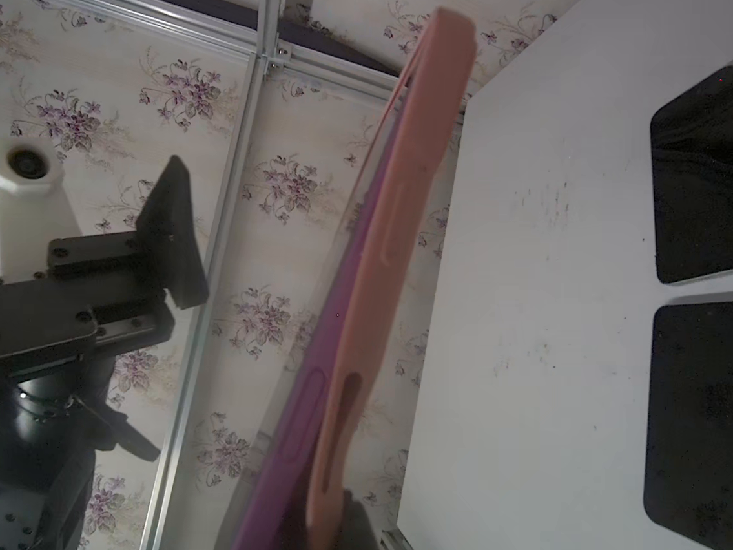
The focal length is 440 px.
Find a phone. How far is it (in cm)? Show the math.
Pixel: (702, 176)
Opposite edges: (693, 87), (708, 275)
Apparent size = sqrt((708 - 693)**2 + (275 - 87)**2) = 189 px
Actual size ~ 14.5 cm
Depth = focal length * actual size / apparent size = 440 * 14.5 / 189 = 33.8 cm
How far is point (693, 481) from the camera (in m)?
0.290
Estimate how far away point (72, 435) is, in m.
0.286
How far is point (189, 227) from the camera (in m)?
0.241
